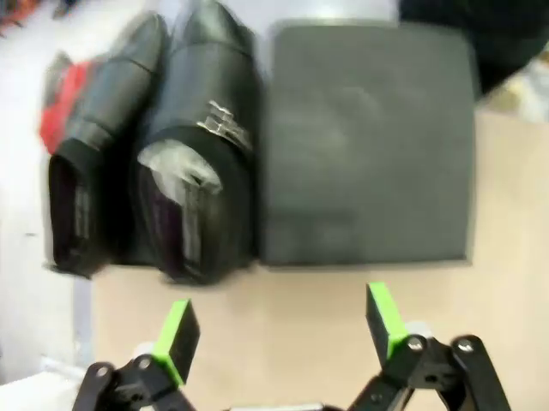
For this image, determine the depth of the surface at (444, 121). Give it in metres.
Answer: 0.267 m from the camera.
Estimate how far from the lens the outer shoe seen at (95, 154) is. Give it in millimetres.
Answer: I'd estimate 220 mm.
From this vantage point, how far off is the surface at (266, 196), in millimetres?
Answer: Close to 295 mm.
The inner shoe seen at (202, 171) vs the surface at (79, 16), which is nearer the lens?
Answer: The inner shoe seen at (202, 171), I think.
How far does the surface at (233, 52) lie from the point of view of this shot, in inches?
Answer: I'd say 9.7 in.
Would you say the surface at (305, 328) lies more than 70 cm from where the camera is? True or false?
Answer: false
